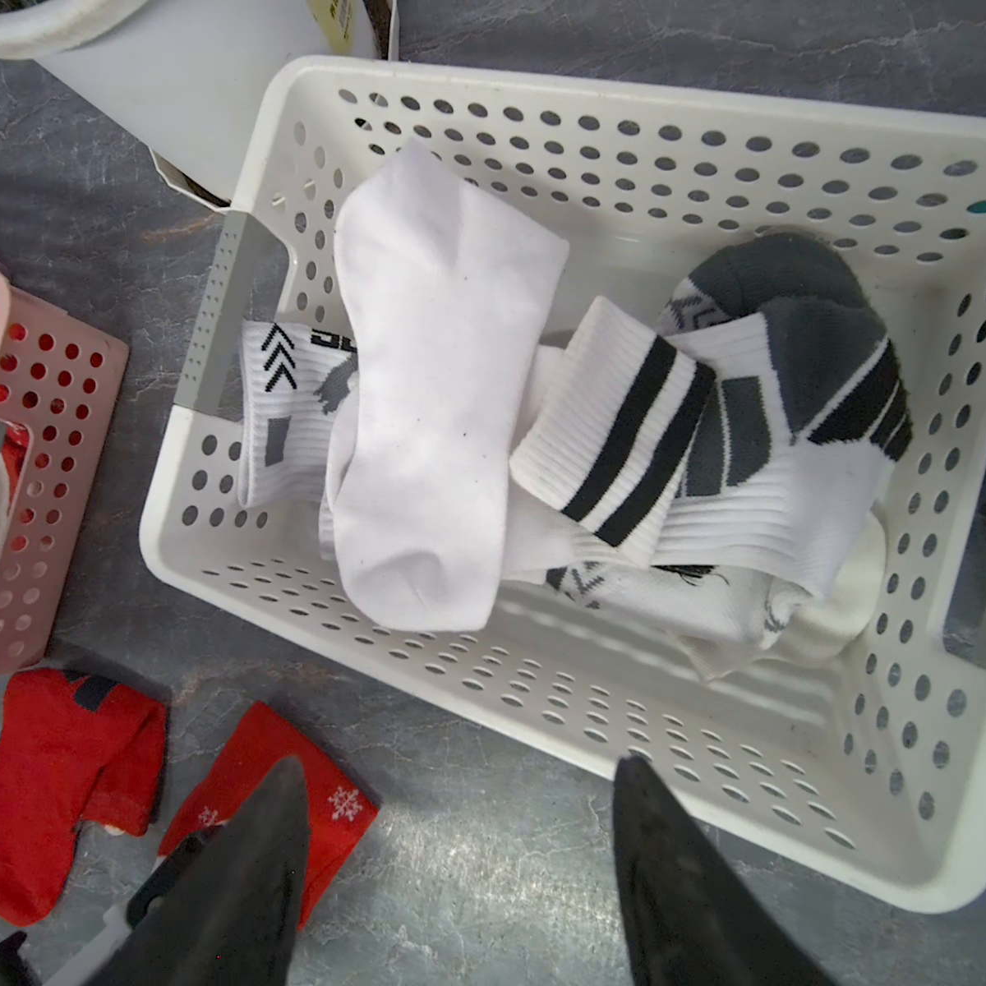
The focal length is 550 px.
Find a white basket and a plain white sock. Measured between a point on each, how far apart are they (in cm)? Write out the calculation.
White basket: at (687, 110), depth ≈ 18.4 cm
Plain white sock: at (430, 384), depth ≈ 21.3 cm
Offset across the image ≈ 11.8 cm
Depth offset = 21.3 − 18.4 = 2.9 cm
Total distance = √(offset across the image² + depth offset²) = √(11.8² + 2.9²) = 12.2 cm
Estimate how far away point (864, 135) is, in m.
0.17
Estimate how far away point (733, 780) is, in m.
0.18
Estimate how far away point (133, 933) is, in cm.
6.2
